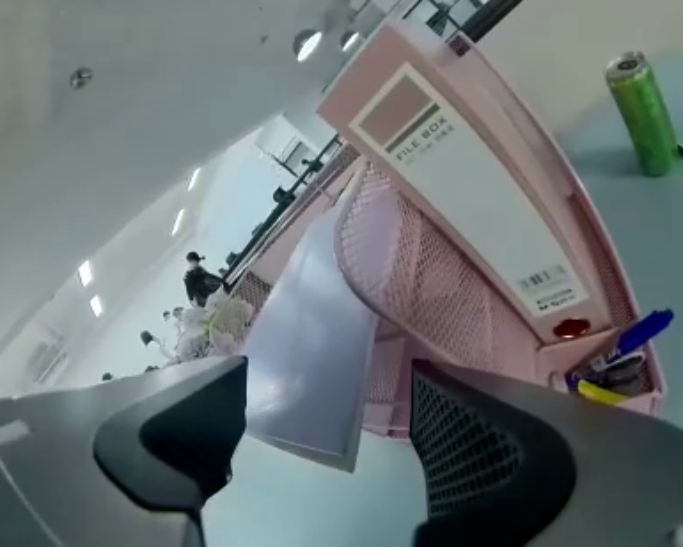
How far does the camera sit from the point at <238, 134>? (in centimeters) Looks like 368.1 centimeters.
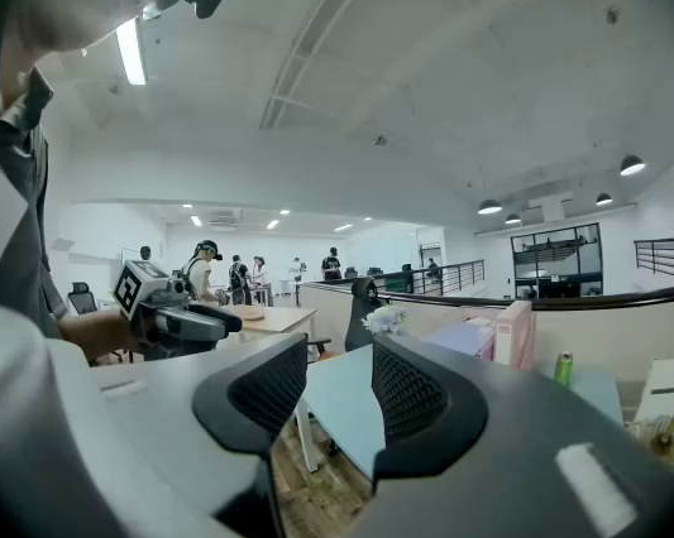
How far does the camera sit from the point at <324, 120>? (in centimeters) Looks like 253.7 centimeters.
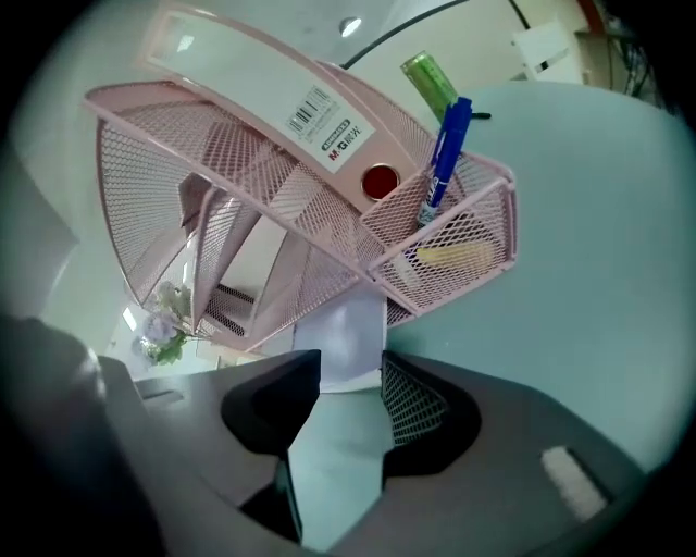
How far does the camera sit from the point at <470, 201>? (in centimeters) Looks like 6.0 centimeters.
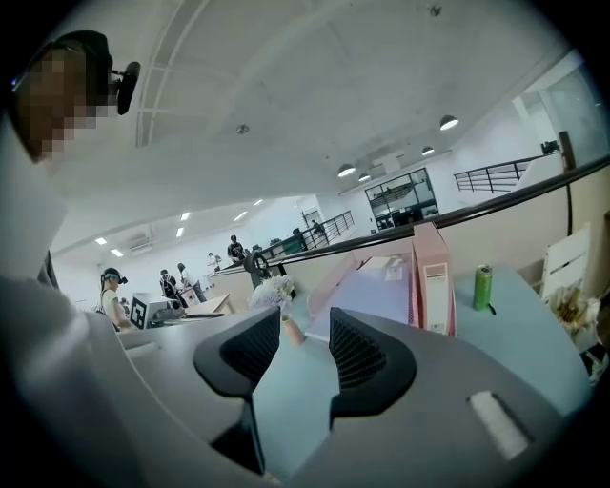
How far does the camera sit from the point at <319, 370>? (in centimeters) Looks like 36.9 centimeters.
